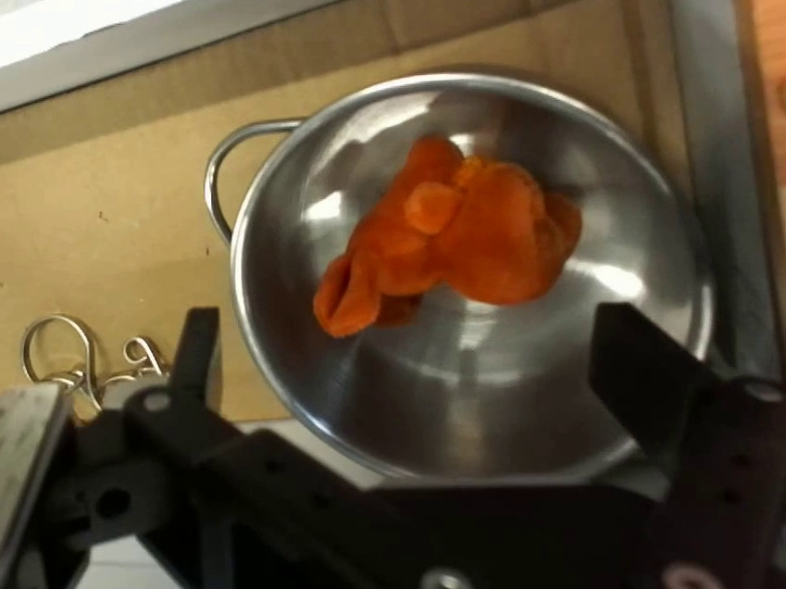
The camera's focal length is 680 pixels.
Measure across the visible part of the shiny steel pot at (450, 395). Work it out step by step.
True size ≈ 12.7 cm
Edge pixels: (246, 343), (696, 223)
Apparent size = sqrt((696 - 246)^2 + (343 - 223)^2) = 466 px
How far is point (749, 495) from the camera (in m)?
0.088
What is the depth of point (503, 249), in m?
0.174
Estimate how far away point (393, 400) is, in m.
0.214
